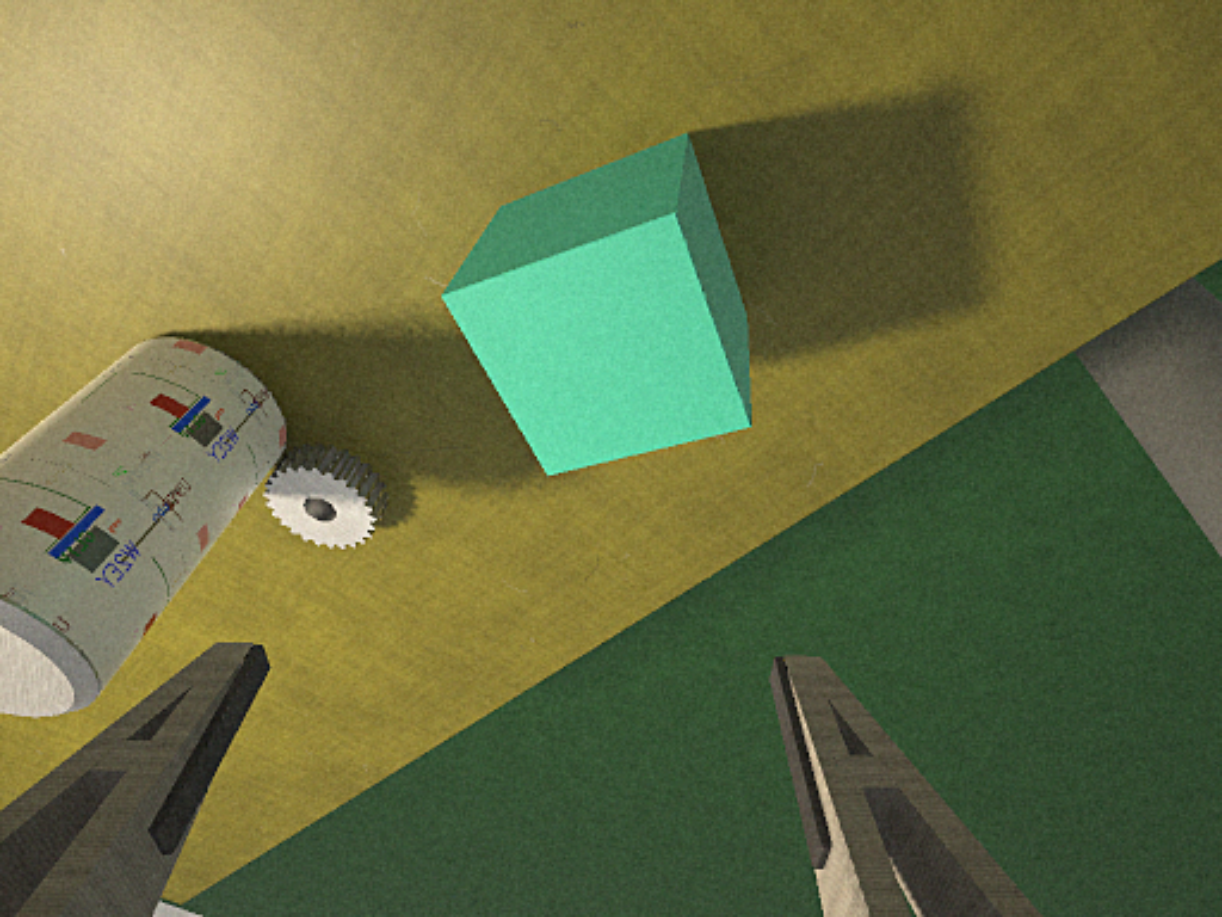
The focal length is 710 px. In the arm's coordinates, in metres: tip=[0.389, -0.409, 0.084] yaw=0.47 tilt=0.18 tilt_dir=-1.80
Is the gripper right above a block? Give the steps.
Block: at (609, 311)
Where the gripper would land: (615, 296)
Error right in the image ≈ -0.002 m
Error up in the image ≈ -0.004 m
Image right, in the arm's axes = (cos(yaw), sin(yaw)) = (cos(0.47), sin(0.47)) = (0.892, 0.453)
Image up, in the arm's axes = (-sin(yaw), cos(yaw)) = (-0.453, 0.892)
Move = error right × image right + error up × image up = -0.002 × (0.892, 0.453) + (-0.004) × (-0.453, 0.892) = (0.000, -0.004) m
Goal = tip + move = (0.389, -0.409) + (0.000, -0.004) = (0.389, -0.413) m
Distance to move = √(0.000² + (-0.004)²) = 0.004 m
Lined up (within 0.02 m)? 0.004 < 0.02, so yes
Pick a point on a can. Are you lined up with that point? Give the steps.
Can: at (120, 512)
Where the gripper would land: (615, 296)
Error right in the image ≈ -0.144 m
Error up in the image ≈ -0.072 m
Image right, in the arm's axes = (cos(yaw), sin(yaw)) = (cos(0.47), sin(0.47)) = (0.892, 0.453)
Image up, in the arm's axes = (-sin(yaw), cos(yaw)) = (-0.453, 0.892)
Move = error right × image right + error up × image up = -0.144 × (0.892, 0.453) + (-0.072) × (-0.453, 0.892) = (-0.096, -0.129) m
Goal = tip + move = (0.389, -0.409) + (-0.096, -0.129) = (0.293, -0.538) m
Distance to move = √((-0.096)² + (-0.129)²) = 0.161 m
Lined up (within 0.02 m)? 0.161 ≥ 0.02, so no
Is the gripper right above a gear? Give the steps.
Gear: at (332, 483)
Where the gripper would land: (615, 296)
Error right in the image ≈ -0.118 m
Error up in the image ≈ -0.115 m
Image right, in the arm's axes = (cos(yaw), sin(yaw)) = (cos(0.47), sin(0.47)) = (0.892, 0.453)
Image up, in the arm's axes = (-sin(yaw), cos(yaw)) = (-0.453, 0.892)
Move = error right × image right + error up × image up = -0.118 × (0.892, 0.453) + (-0.115) × (-0.453, 0.892) = (-0.053, -0.156) m
Goal = tip + move = (0.389, -0.409) + (-0.053, -0.156) = (0.336, -0.565) m
Distance to move = √((-0.053)² + (-0.156)²) = 0.165 m
Lined up (within 0.02 m)? 0.165 ≥ 0.02, so no
